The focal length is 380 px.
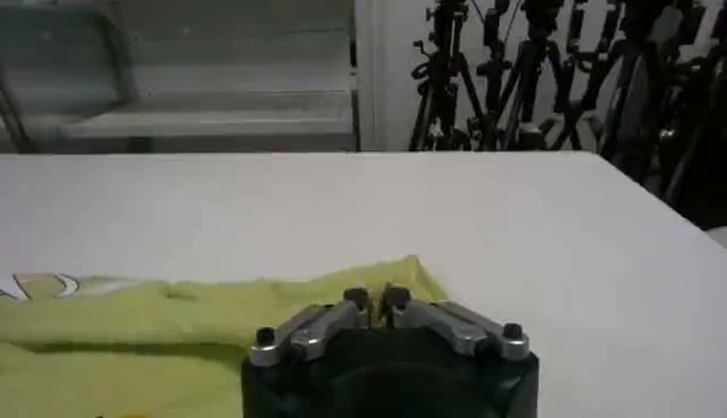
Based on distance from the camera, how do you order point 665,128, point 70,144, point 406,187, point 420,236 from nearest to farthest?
point 420,236 → point 406,187 → point 665,128 → point 70,144

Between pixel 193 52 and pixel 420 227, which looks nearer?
pixel 420 227

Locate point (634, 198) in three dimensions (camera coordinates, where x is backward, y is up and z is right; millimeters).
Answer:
(-439, 21, 314)

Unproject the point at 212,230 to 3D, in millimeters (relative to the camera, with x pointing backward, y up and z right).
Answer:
(-412, -15, -170)

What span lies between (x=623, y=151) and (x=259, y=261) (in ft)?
3.601

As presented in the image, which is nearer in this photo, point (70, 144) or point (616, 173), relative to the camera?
point (616, 173)

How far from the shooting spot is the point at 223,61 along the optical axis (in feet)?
4.410

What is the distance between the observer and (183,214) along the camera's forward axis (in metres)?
0.448

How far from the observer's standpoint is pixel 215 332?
0.883 feet

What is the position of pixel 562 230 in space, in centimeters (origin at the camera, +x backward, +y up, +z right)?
(-38.4, -1.4, 20.0)

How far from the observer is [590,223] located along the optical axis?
39.3cm

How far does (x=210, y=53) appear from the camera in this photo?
52.56 inches

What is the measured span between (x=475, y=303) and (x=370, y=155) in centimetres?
35.8

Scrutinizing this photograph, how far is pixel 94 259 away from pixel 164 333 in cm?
16.5

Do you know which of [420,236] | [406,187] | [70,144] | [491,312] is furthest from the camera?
[70,144]

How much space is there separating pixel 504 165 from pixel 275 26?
106.6cm

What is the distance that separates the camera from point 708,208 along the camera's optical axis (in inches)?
44.77

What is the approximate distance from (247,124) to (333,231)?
2.525 feet

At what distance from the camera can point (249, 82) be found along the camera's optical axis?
54.00 inches

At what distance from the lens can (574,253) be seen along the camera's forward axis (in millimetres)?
347

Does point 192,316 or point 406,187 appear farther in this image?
point 406,187

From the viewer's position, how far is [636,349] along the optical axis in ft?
0.813

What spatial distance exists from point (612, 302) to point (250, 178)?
452mm
